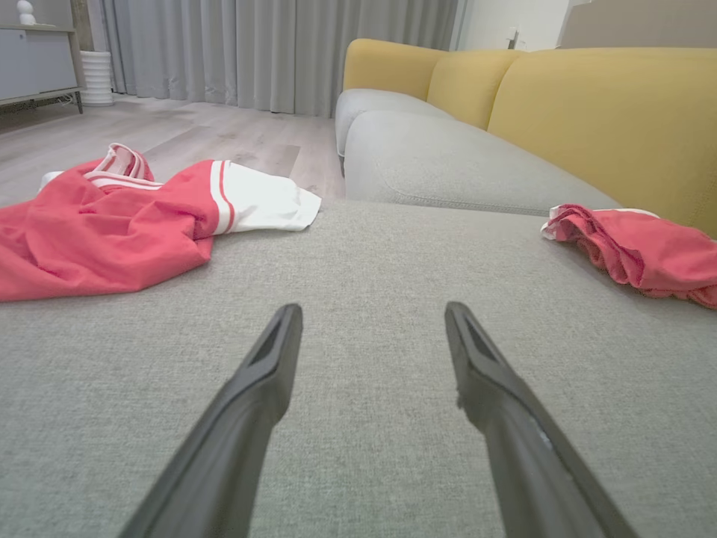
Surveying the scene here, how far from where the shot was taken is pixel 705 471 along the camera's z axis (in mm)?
175

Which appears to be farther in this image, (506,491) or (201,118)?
(201,118)

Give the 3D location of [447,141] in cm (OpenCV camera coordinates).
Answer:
(24.1, -34.5, 99.8)

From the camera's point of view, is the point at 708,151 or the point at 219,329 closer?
the point at 219,329

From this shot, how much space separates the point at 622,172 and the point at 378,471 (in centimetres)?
96.5

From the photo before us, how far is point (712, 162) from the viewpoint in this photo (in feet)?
2.109

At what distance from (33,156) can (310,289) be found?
203.5cm

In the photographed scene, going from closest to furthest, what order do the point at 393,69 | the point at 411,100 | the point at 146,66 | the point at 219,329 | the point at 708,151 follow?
1. the point at 219,329
2. the point at 708,151
3. the point at 411,100
4. the point at 393,69
5. the point at 146,66

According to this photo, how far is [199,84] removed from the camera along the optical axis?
3462 millimetres

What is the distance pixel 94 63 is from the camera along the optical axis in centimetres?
262.2

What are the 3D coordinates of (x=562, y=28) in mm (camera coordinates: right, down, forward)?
(934, -1109, 1651)

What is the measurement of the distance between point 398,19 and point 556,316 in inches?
149.27

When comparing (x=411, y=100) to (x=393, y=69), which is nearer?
(x=411, y=100)

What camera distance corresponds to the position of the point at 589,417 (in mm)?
195

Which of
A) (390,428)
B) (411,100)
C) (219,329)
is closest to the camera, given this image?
(390,428)

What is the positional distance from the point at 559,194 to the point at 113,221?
745mm

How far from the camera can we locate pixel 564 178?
82.4 cm

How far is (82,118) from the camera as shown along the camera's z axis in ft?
7.771

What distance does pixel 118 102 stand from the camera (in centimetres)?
298.8

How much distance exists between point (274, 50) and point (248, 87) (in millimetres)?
409

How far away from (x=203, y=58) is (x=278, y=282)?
3875 millimetres

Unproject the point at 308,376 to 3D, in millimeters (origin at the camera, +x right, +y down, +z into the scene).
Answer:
(-27, 59, 200)

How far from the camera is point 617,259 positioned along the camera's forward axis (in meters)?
0.310
